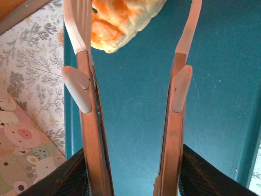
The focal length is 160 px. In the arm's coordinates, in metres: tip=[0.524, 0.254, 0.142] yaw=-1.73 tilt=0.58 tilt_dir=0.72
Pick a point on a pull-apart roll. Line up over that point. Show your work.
Pull-apart roll: pixel (118, 18)
Spot straight below the gripper: (134, 152)
Offset right in the picture: about -0.051 m
Offset up in the picture: about 0.109 m
Picture right, in the arm's axes = (cos(yaw), sin(yaw)) = (cos(-1.73), sin(-1.73)) = (-0.159, -0.987)
Picture up, in the arm's axes = (-sin(yaw), cos(yaw)) = (0.987, -0.159)
Move = offset right * picture right + offset up * picture up = -0.051 * (-0.159, -0.987) + 0.109 * (0.987, -0.159) = (0.116, 0.033) m
Goal = tip + move = (0.524, 0.254) + (0.116, 0.033) = (0.640, 0.287) m
Distance to move = sqrt(0.116^2 + 0.033^2) = 0.121 m
Lined up already (within 0.02 m)? 0.121 >= 0.02, so no
